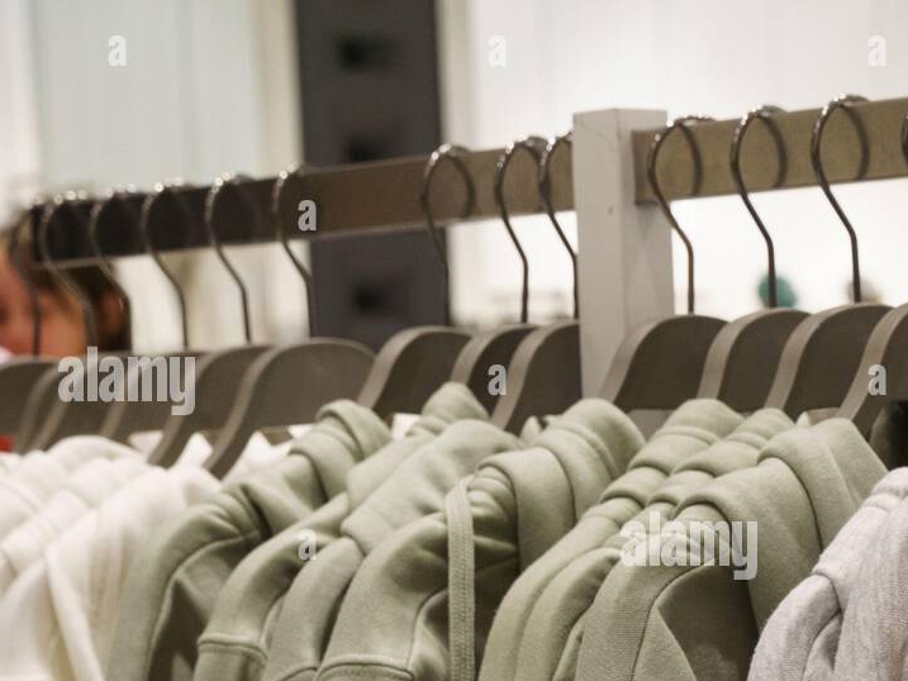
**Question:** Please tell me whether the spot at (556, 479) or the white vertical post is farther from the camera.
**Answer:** The white vertical post

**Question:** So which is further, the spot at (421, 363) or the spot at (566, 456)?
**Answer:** The spot at (421, 363)

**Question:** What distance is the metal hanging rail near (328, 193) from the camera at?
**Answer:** 6.7 ft

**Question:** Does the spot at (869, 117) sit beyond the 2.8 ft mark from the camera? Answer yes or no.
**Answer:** Yes

